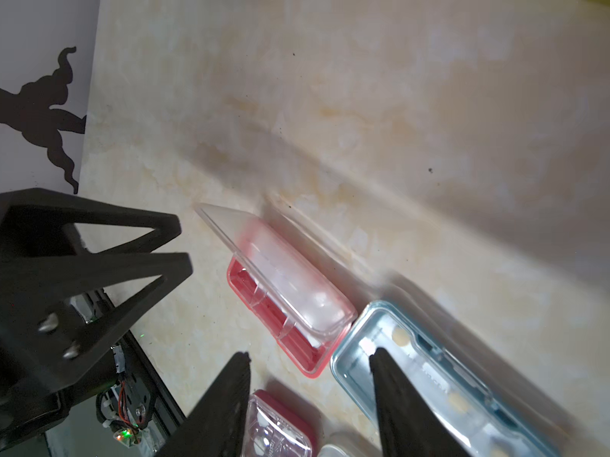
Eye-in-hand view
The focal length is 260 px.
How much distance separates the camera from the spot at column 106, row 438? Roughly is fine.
18 in

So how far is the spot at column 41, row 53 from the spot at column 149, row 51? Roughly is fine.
9 in

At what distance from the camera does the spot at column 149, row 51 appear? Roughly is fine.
13 in

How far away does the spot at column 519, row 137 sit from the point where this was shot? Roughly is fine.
5 in

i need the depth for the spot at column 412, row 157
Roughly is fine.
6 in

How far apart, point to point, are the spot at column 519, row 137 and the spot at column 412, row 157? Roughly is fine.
2 in

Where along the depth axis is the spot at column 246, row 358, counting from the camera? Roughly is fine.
4 in

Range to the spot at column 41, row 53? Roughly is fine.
16 in

